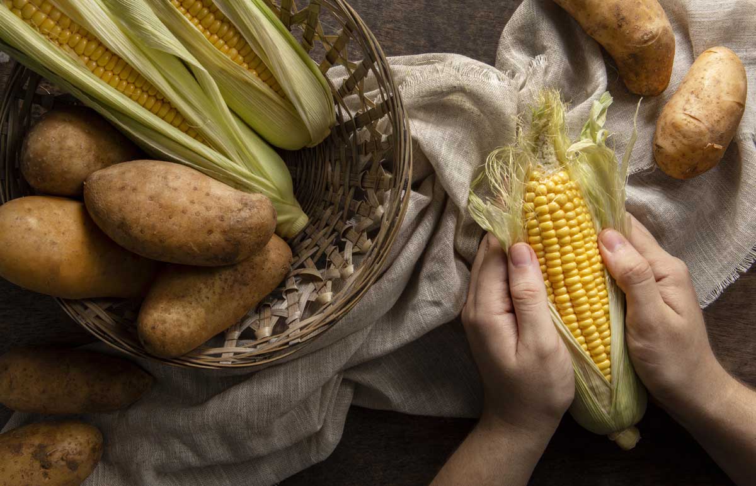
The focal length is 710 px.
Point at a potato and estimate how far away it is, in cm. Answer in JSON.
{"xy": [177, 213], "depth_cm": 42.9}
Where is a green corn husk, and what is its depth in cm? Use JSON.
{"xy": [604, 211], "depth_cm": 49.8}
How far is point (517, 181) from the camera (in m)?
0.482
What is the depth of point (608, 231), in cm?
49.2
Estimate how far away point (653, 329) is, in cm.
47.7
